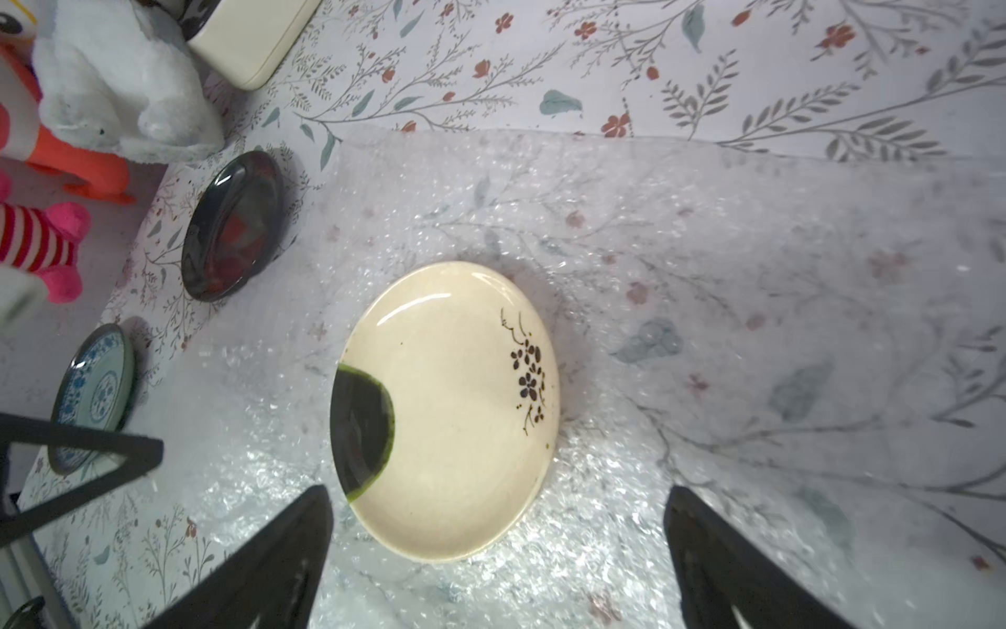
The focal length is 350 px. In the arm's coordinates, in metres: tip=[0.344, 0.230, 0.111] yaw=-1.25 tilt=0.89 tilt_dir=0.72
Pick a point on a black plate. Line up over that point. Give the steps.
Black plate: pixel (234, 225)
Spot straight below the gripper: (582, 478)
Gap right in the image ≈ -0.330 m
Gap up in the image ≈ 0.203 m
Image right, in the arm's axes = (cos(yaw), sin(yaw)) = (cos(-1.25), sin(-1.25)) = (0.315, -0.949)
Image up, in the arm's axes = (-sin(yaw), cos(yaw)) = (0.949, 0.315)
Move = gap right × image right + gap up × image up = -0.330 × (0.315, -0.949) + 0.203 × (0.949, 0.315) = (0.089, 0.377) m
Target = tip + move = (0.344, 0.230) + (0.089, 0.377) = (0.433, 0.607) m
Distance to move = √(0.089² + 0.377²) = 0.387 m
Lined up to begin with (within 0.02 m)? 0.387 ≥ 0.02, so no
